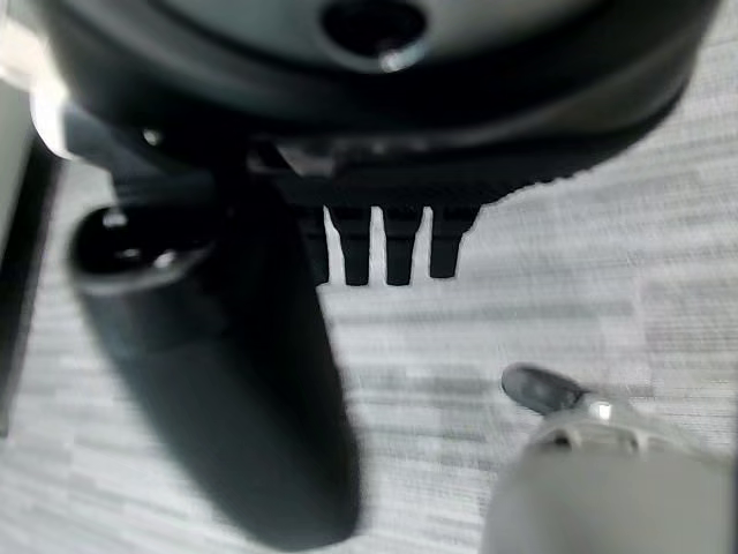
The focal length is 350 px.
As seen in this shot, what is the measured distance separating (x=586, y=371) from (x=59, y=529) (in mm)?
1751

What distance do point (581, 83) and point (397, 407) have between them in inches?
25.85

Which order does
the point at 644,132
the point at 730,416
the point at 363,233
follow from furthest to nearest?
the point at 730,416, the point at 363,233, the point at 644,132

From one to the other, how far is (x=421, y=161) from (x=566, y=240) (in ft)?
1.963

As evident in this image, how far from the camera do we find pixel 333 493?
0.249ft

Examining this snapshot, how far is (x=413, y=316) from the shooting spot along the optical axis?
660 millimetres

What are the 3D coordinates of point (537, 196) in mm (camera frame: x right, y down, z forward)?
(291, -159, 597)

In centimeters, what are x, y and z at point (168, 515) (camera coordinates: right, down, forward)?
(-53.2, 60.2, 93.8)

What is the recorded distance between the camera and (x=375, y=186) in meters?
0.076

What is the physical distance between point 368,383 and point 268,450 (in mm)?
649

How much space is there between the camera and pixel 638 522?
6.84 inches

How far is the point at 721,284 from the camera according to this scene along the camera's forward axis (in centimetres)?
48.5

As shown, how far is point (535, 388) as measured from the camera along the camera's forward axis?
1.755 feet

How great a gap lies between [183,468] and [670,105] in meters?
0.123

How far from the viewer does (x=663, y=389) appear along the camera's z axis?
1.632 feet

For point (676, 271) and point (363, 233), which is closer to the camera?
point (363, 233)

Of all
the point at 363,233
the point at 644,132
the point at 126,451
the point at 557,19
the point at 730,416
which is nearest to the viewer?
the point at 557,19

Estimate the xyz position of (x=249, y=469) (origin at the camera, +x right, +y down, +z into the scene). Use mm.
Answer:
(-21, 32, 63)

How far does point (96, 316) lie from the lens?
0.045 meters

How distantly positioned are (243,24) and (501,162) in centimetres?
4.6

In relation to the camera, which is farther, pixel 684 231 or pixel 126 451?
pixel 126 451

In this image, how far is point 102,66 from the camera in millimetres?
45
